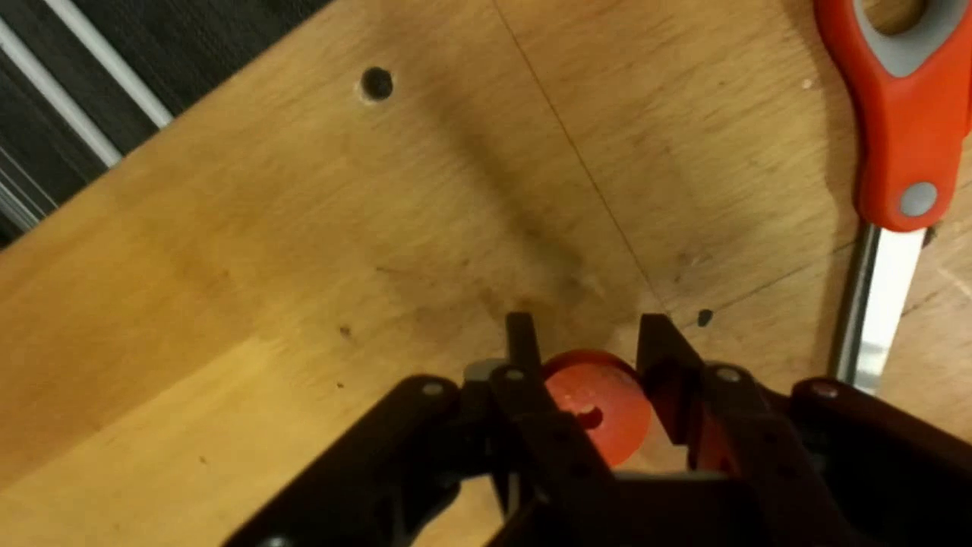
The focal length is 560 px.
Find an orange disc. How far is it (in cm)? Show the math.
Location: (592, 381)
Edges: (565, 353), (642, 442)
Apparent size = √((642 - 565)² + (442 - 353)²) = 118 px
Real size ≈ 3.3 cm
Depth = focal length · real size / apparent size = 560 · 3.3 / 118 = 15.7 cm
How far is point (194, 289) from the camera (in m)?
0.187
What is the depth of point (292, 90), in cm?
16.0
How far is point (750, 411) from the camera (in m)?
0.107
